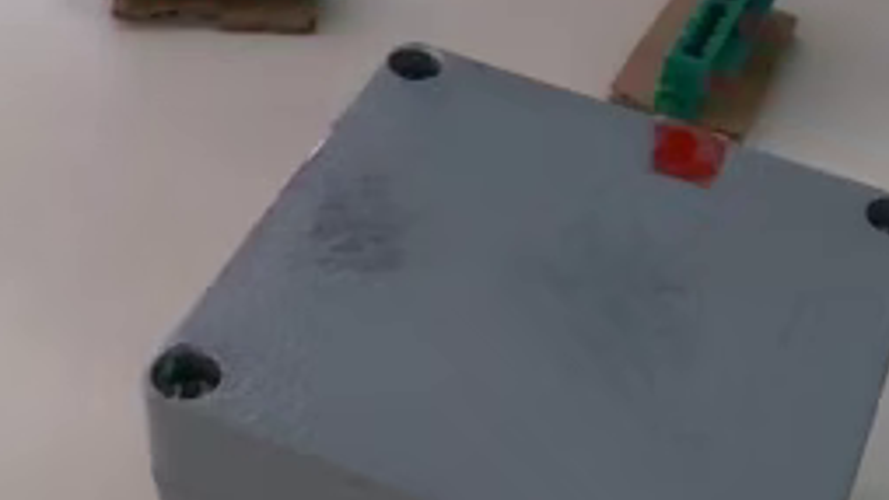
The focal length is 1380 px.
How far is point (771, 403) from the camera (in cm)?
13.9
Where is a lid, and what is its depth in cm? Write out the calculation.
Location: (537, 295)
Edge pixels: (260, 223), (869, 419)
Apparent size = √((869 − 260)² + (419 − 223)²) = 640 px
Actual size ≈ 6.7 cm
Depth = focal length × actual size ÷ apparent size = 1380 × 6.7 ÷ 640 = 14.4 cm
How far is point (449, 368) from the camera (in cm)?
13.9
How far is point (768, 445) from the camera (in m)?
0.14
